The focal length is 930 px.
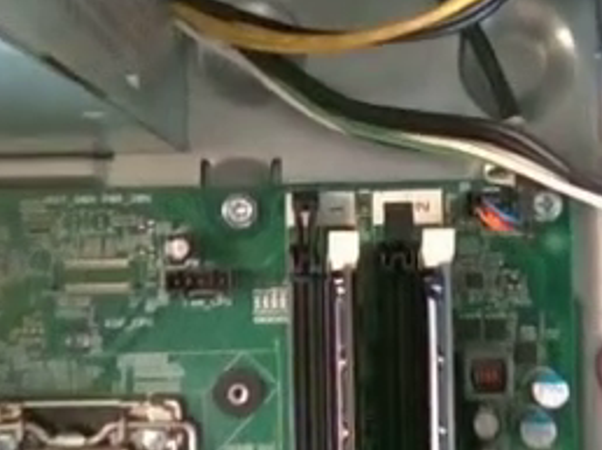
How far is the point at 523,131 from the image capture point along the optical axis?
216 millimetres

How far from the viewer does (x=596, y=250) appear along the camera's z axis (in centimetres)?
22.9

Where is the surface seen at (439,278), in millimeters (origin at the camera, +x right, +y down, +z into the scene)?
(30, 12, 200)

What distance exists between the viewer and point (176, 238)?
0.219 m

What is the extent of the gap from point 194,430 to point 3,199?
0.072 m

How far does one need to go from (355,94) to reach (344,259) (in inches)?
1.93

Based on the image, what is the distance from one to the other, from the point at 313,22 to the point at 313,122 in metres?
0.025

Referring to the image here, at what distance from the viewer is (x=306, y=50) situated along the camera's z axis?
0.195 m

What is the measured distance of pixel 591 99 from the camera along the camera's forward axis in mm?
232

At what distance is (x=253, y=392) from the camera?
0.220m

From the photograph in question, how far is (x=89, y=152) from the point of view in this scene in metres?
0.227

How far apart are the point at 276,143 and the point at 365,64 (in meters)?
0.030

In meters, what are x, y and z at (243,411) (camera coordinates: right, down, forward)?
(-0.014, 0.045, 0.220)

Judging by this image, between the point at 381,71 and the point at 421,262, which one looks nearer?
the point at 421,262

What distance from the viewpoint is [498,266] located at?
22.1 centimetres

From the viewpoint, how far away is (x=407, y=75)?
232 mm

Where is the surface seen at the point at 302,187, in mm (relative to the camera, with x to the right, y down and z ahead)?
(0, -9, 221)

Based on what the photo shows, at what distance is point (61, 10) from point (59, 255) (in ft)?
0.382
